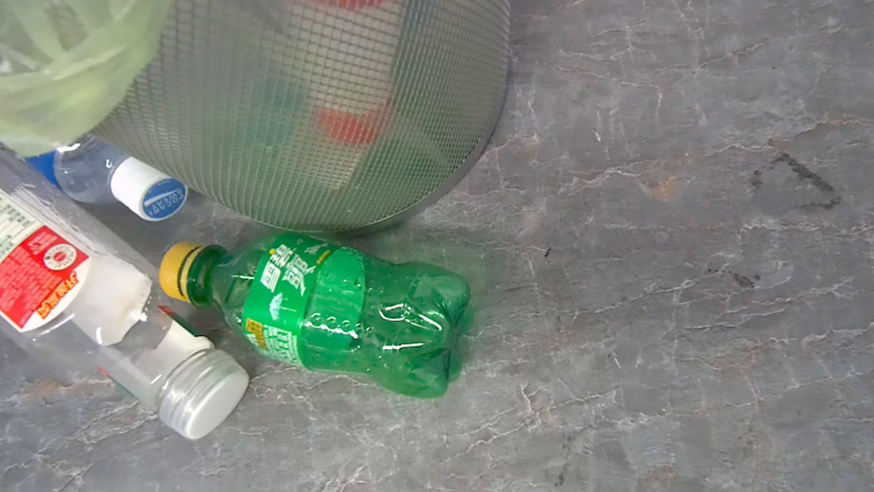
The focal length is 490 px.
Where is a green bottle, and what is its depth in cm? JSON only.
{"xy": [346, 311], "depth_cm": 22.6}
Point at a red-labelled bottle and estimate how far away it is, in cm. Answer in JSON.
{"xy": [36, 274], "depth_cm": 23.7}
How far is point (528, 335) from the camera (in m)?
0.276
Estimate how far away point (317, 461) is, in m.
0.268
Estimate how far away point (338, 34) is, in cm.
15.8
